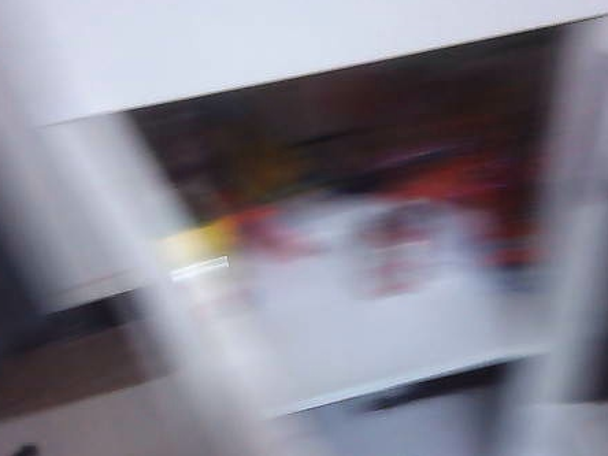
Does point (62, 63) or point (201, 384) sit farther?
point (201, 384)

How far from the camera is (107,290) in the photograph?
1.36m

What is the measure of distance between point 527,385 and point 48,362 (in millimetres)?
1052

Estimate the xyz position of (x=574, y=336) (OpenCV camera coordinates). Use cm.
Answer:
(30.6, 12.3, 72.3)

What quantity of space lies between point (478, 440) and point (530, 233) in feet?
1.49

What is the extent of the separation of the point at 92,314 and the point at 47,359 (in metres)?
0.14

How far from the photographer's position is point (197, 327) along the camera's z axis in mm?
552

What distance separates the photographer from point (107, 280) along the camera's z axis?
1.34m

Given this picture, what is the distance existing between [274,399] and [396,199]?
35.5 centimetres

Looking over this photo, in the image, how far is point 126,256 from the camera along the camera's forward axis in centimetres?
47.5

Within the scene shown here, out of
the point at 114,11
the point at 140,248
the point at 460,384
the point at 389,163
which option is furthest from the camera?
the point at 460,384

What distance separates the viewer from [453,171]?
83.5 cm

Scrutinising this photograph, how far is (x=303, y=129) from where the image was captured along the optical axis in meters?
1.02

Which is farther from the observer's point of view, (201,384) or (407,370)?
(407,370)

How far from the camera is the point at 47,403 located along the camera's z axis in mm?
1297

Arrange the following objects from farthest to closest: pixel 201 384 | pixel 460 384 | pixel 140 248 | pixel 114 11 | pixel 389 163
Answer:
pixel 460 384, pixel 389 163, pixel 201 384, pixel 140 248, pixel 114 11

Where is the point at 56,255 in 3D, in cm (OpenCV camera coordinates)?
(-51.0, 5.7, 126.6)

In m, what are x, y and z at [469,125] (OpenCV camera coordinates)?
(0.226, -0.141, 0.863)

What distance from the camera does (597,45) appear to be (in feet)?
1.59

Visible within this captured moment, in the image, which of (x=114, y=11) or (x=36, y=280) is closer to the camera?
(x=114, y=11)

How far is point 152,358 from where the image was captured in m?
1.37

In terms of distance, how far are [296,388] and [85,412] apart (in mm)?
748

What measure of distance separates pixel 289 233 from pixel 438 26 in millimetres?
502
